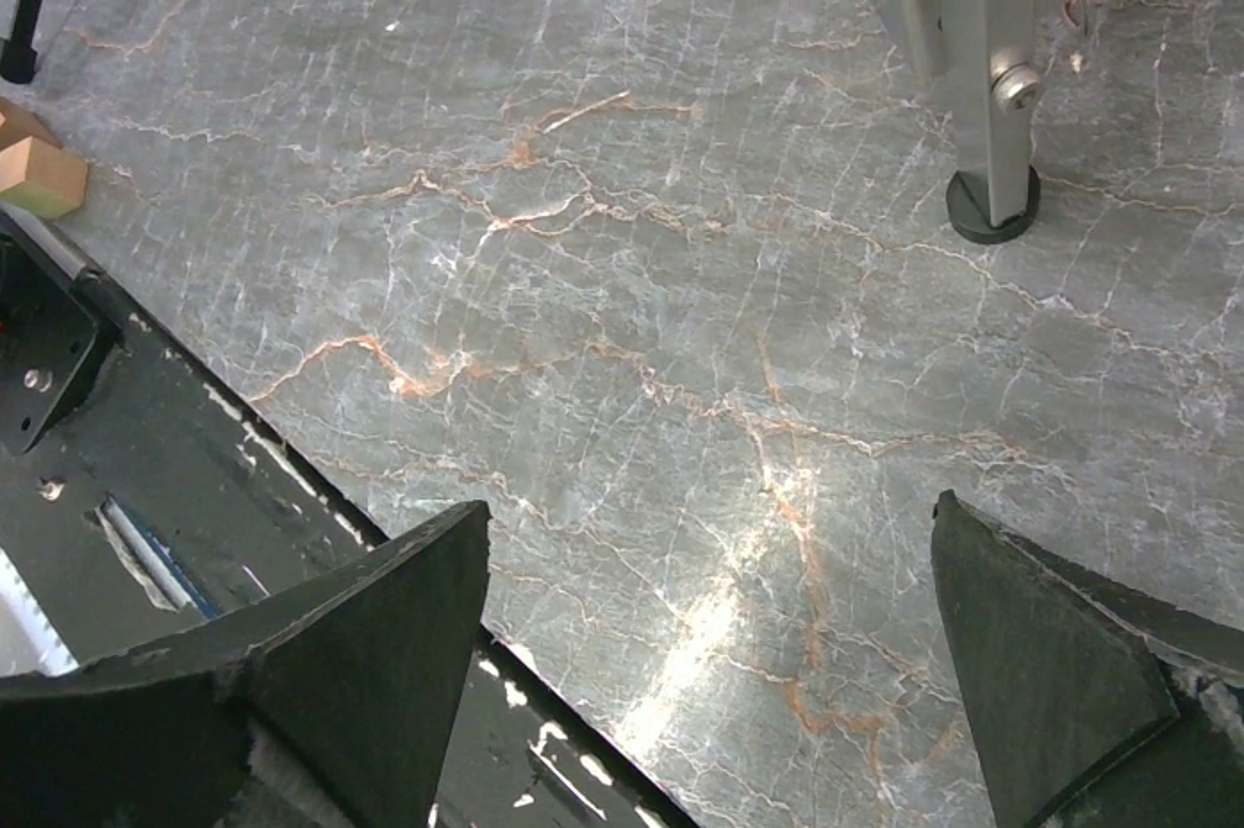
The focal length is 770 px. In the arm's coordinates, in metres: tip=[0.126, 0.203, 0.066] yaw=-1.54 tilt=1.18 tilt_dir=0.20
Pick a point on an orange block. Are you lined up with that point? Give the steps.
Orange block: pixel (40, 173)
Where the gripper would land if lowered vertically: (798, 549)
Error right in the picture ≈ -0.365 m
Error up in the picture ≈ 0.189 m
Picture right, in the arm's axes = (cos(yaw), sin(yaw)) = (cos(-1.54), sin(-1.54)) = (0.031, -1.000)
Picture up, in the arm's axes = (-sin(yaw), cos(yaw)) = (1.000, 0.031)
Move = error right · picture right + error up · picture up = -0.365 · (0.031, -1.000) + 0.189 · (1.000, 0.031) = (0.178, 0.371) m
Goal = tip + move = (0.126, 0.203) + (0.178, 0.371) = (0.304, 0.574) m
Distance to move = √(0.178² + 0.371²) = 0.411 m
Lined up (within 0.02 m)? 0.411 ≥ 0.02, so no
